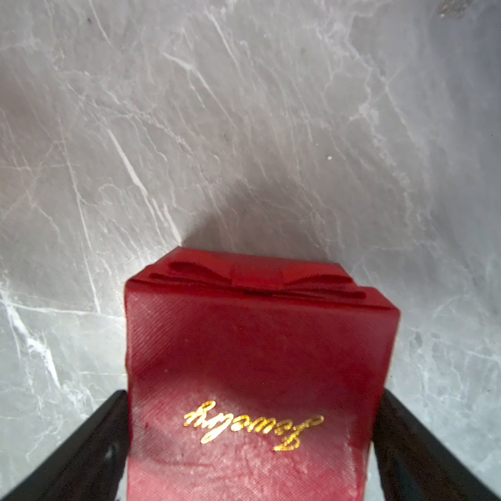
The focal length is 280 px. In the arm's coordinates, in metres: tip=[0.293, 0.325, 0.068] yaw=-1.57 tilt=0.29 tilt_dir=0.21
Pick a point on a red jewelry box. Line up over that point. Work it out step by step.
Red jewelry box: pixel (261, 341)
Spot straight below the gripper: (252, 404)
Gap right in the image ≈ 0.003 m
Gap up in the image ≈ 0.024 m
Image right, in the arm's axes = (cos(yaw), sin(yaw)) = (cos(-1.57), sin(-1.57)) = (0.001, -1.000)
Image up, in the arm's axes = (-sin(yaw), cos(yaw)) = (1.000, 0.001)
Move = gap right × image right + gap up × image up = 0.003 × (0.001, -1.000) + 0.024 × (1.000, 0.001) = (0.024, -0.003) m
New position = tip + move = (0.293, 0.325) + (0.024, -0.003) = (0.317, 0.322) m
Distance to move = √(0.024² + (-0.003)²) = 0.024 m
Lined up to begin with (within 0.02 m)? 0.024 ≥ 0.02, so no
